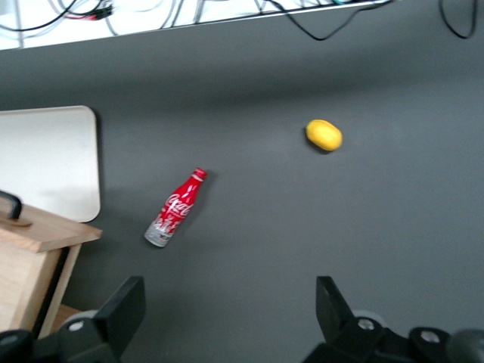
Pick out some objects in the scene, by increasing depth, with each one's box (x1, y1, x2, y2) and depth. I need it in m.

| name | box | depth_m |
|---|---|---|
| wooden box | [0, 198, 101, 337] | 0.350 |
| red coca-cola bottle | [144, 168, 206, 247] | 0.626 |
| yellow lemon | [306, 119, 343, 151] | 0.633 |
| white tray | [0, 106, 100, 222] | 0.675 |

